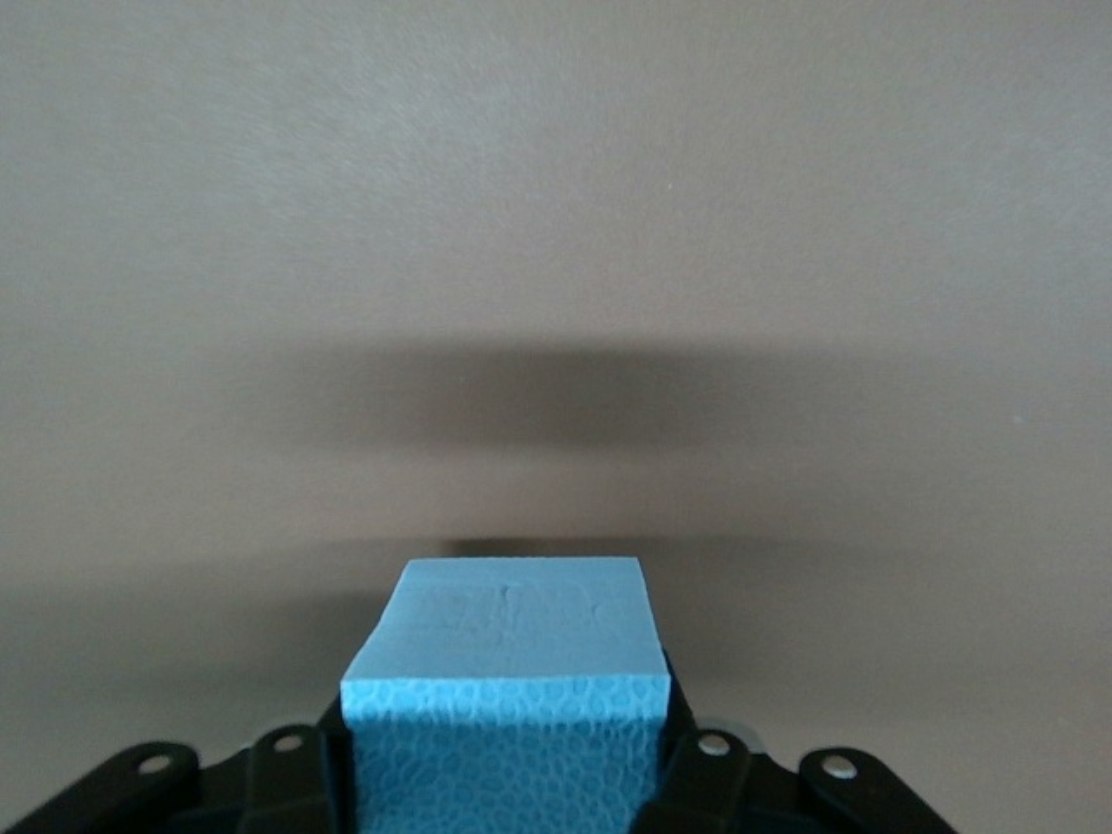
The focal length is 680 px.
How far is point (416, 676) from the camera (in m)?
0.124
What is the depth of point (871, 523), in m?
0.216
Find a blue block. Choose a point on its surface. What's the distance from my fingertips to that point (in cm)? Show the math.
Where the fingertips would meet: at (519, 679), depth ≈ 16.4 cm
Blue block: at (504, 695), depth ≈ 12.5 cm
Forward = object depth - fingertip depth = 12.5 - 16.4 = -3.9 cm
Right of the fingertips ≈ 0.0 cm
Down from the fingertips ≈ -1.2 cm
Total distance = √(forward² + right² + down²) = √((-3.9)² + 0.0² + (-1.2)²) = 4.1 cm
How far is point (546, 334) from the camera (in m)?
0.190
